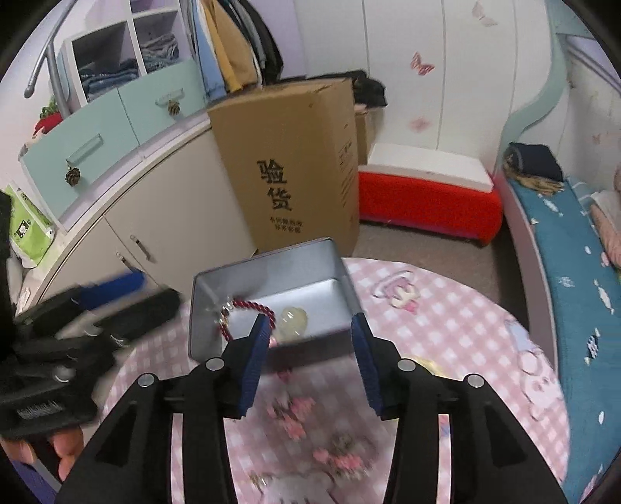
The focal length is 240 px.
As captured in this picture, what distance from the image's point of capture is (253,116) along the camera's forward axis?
2.116 feet

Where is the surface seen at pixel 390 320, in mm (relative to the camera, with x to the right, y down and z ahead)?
(82, 63, 236)

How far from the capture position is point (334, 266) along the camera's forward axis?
26.1 cm

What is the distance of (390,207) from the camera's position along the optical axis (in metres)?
1.165

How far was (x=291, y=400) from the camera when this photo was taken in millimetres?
194

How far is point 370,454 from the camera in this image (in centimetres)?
15.1

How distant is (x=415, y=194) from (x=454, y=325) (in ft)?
3.227

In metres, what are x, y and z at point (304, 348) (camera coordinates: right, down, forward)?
(-0.006, 0.070, 0.180)

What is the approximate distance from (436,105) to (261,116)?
96.2 centimetres

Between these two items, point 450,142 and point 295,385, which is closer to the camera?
point 295,385

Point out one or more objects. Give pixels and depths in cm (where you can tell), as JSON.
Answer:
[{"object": "pale green stone pendant", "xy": [294, 318], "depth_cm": 24.2}, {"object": "red bead bracelet", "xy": [248, 305]}, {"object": "tall cardboard box", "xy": [295, 163], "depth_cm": 74.8}, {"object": "blue cover", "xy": [574, 271]}, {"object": "silver tin box", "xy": [268, 275], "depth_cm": 25.0}, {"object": "round table", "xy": [446, 310], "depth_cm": 22.9}]

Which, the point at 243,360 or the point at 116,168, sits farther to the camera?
the point at 116,168

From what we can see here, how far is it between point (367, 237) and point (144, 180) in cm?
110.7

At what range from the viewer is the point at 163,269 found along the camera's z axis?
0.717m

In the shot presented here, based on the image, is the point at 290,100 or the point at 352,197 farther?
the point at 352,197

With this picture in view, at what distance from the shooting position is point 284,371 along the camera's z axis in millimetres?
215

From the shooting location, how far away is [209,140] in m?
0.765

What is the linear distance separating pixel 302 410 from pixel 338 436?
0.136 feet
